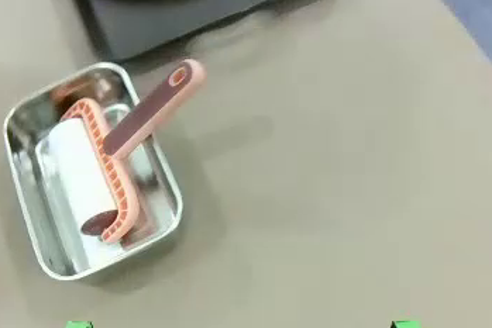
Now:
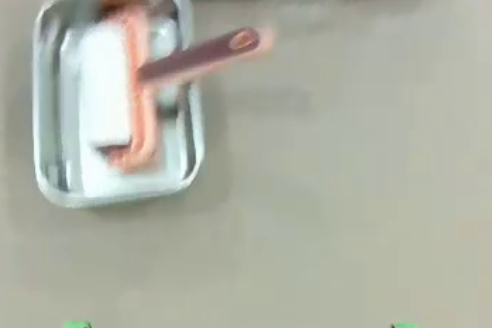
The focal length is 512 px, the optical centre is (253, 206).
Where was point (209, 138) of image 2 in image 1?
[188, 184]
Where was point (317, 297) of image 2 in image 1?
[339, 296]
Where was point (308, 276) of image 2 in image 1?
[323, 279]
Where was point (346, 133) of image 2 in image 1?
[312, 138]
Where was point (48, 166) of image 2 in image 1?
[49, 254]
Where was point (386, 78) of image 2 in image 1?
[333, 77]
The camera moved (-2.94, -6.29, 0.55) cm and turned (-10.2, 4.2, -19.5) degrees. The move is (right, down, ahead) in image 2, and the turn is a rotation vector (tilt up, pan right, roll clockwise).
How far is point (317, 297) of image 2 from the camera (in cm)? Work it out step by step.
In image 1: (339, 296)
Lens distortion: small
Without the rotation = (339, 296) rotated by (10.2, -4.2, 19.5) degrees = (281, 222)
Disparity in y = 222 - 297 = -75 px
Pixels from centre = 222 - 206 = 16 px
Depth = (focal length * move down - pixels from centre * move ahead) / disparity = (512 * (-6.29) - 16 * 0.55) / (-75) = (-3220.48 - 8.8) / (-75) = -3229.28 / (-75) = 43.1 cm
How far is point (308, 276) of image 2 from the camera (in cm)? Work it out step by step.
In image 1: (323, 279)
Lens distortion: small
Without the rotation = (323, 279) rotated by (10.2, -4.2, 19.5) degrees = (272, 201)
Disparity in y = 201 - 276 = -75 px
Pixels from centre = 201 - 206 = -5 px
Depth = (focal length * move down - pixels from centre * move ahead) / disparity = (512 * (-6.29) - (-5) * 0.55) / (-75) = (-3220.48 - (-2.75)) / (-75) = -3217.73 / (-75) = 42.9 cm
